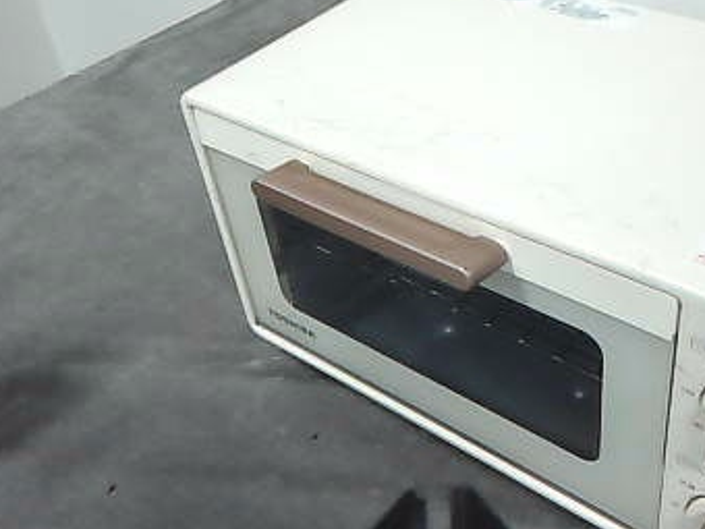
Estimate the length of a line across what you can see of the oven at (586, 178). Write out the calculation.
Physical size: about 27.0 cm
Edges: (440, 438), (678, 17)
Size in the image = sqrt((678 - 440)^2 + (438 - 17)^2) = 484 px
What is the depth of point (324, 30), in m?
0.54
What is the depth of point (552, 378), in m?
0.45
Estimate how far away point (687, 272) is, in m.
0.36
